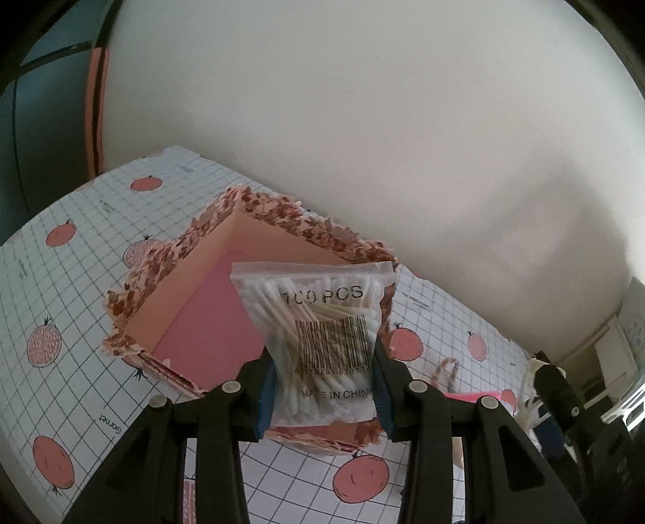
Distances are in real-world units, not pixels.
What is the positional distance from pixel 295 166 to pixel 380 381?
544 mm

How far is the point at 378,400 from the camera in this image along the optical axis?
3.42 inches

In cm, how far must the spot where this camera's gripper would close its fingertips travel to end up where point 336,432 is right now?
15.6

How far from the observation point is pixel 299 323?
96 mm

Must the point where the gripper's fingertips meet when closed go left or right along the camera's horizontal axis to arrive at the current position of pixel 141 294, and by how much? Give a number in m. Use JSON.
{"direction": "left", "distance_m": 0.158}

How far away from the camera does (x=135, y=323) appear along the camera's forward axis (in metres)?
0.18

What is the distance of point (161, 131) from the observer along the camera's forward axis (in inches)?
23.89

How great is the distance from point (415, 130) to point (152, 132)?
0.85 meters

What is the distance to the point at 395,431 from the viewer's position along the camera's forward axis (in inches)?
2.55

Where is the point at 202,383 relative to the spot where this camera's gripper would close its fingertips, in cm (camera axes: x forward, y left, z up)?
(9.5, 12.6, -7.9)

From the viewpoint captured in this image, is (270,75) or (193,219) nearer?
(193,219)

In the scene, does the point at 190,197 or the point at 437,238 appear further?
the point at 437,238

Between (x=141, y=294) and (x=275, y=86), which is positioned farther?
(x=275, y=86)

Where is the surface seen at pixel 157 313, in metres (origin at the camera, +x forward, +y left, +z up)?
(0.214, 0.170, -0.038)

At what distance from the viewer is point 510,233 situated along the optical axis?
41.7 cm

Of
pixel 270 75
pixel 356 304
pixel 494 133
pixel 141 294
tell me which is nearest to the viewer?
pixel 356 304

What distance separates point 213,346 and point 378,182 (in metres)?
0.44

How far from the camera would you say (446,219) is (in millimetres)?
468

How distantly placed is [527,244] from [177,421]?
62.8 centimetres

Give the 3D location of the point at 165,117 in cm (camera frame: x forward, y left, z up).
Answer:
(57.0, 51.4, 53.0)

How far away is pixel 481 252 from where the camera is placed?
47.1 cm

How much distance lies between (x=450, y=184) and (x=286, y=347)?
481 mm

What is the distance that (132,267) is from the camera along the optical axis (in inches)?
10.90

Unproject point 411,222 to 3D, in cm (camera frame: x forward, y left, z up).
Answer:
(50.6, -19.7, 11.9)

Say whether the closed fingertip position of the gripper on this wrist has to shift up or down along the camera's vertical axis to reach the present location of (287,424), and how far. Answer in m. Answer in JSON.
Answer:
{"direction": "down", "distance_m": 0.027}

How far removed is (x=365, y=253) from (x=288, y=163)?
353 mm

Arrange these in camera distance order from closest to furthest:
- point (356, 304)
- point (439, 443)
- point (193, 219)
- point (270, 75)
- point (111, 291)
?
point (439, 443)
point (356, 304)
point (111, 291)
point (193, 219)
point (270, 75)
